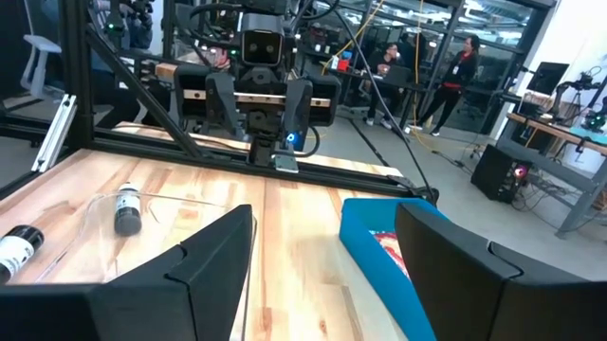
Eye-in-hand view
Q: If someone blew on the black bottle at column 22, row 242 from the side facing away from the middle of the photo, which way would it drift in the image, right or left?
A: right
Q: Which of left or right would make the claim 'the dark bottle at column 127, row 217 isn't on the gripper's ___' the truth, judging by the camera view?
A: right
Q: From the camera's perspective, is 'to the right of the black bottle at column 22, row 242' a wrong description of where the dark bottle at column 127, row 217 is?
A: no
